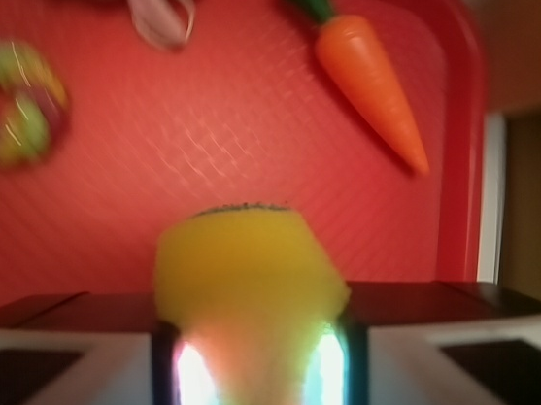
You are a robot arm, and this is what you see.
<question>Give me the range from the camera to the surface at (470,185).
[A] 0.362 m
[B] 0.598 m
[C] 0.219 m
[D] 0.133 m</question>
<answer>C</answer>
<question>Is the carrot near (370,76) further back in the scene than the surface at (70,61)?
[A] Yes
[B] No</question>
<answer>A</answer>
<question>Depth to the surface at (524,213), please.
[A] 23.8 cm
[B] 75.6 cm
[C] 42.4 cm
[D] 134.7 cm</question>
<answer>A</answer>
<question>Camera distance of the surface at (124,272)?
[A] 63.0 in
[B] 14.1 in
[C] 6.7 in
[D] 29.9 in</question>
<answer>C</answer>
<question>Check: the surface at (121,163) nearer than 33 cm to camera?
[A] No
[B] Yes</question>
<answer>B</answer>
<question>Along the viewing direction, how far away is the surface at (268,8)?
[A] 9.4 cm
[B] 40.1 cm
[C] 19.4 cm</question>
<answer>C</answer>
